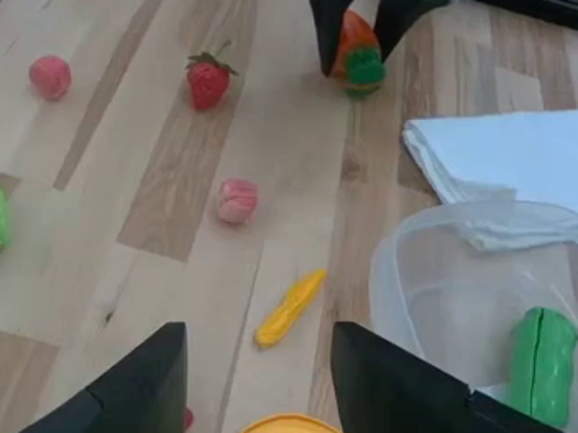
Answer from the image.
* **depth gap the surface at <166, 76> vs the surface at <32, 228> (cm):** 11
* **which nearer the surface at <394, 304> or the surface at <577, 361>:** surface at <394, 304>
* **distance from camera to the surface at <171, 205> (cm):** 34
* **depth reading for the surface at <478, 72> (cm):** 53
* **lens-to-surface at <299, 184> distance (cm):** 39
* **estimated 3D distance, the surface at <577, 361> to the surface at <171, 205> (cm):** 28
